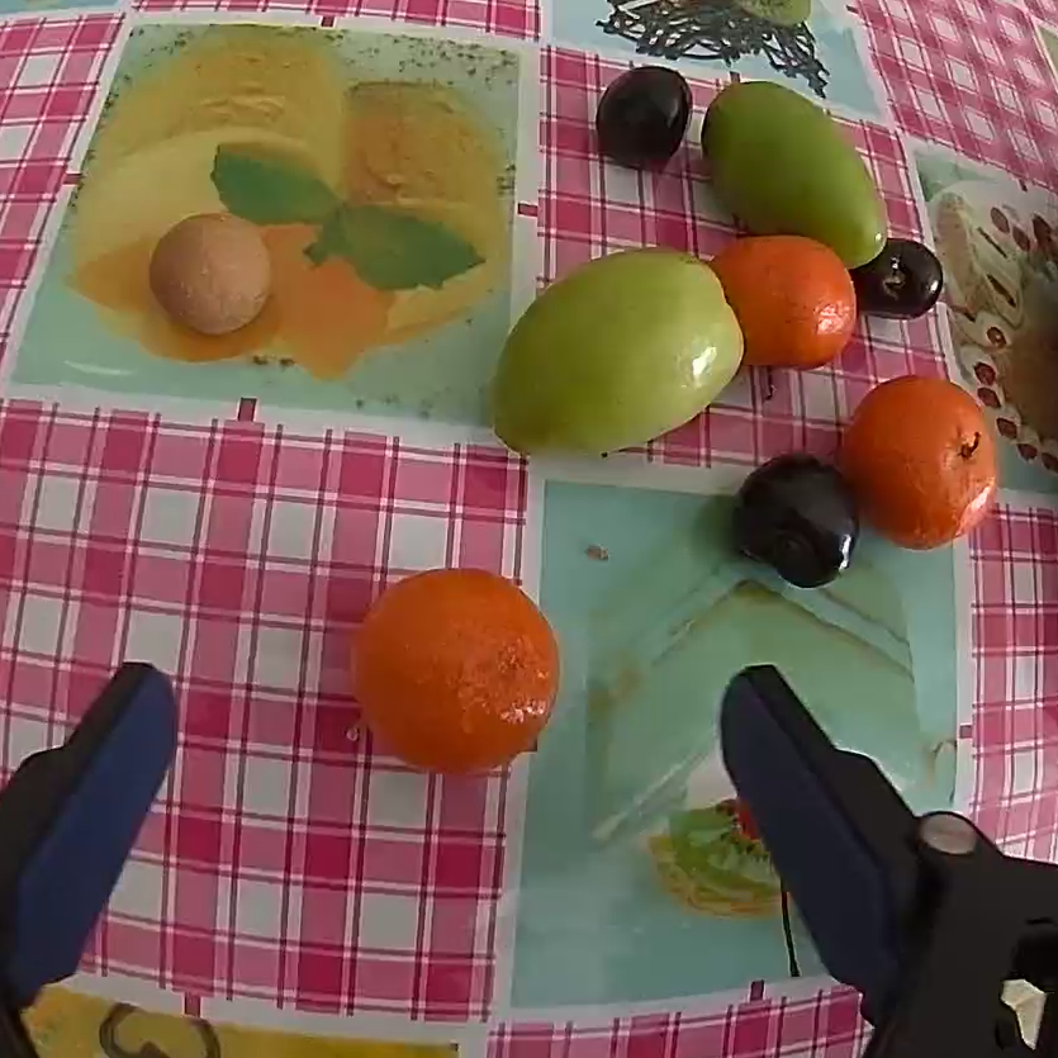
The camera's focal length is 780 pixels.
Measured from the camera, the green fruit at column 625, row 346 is fourteen centimetres away.
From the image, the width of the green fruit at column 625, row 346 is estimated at three centimetres.
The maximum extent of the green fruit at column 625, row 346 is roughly five centimetres.
